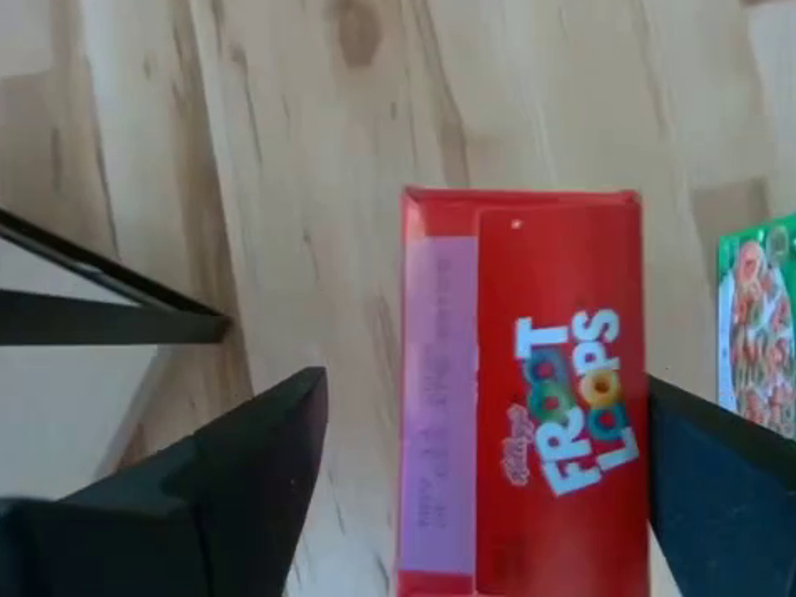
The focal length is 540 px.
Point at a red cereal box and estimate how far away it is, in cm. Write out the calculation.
Location: (522, 490)
Opposite edges: (403, 392), (646, 392)
Size in the image = 646 - 403 = 243 px
Actual size ≈ 3.9 cm
Depth = focal length × actual size / size in the image = 540 × 3.9 / 243 = 8.7 cm
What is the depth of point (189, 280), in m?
0.211
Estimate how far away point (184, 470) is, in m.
0.063
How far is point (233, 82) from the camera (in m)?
0.216
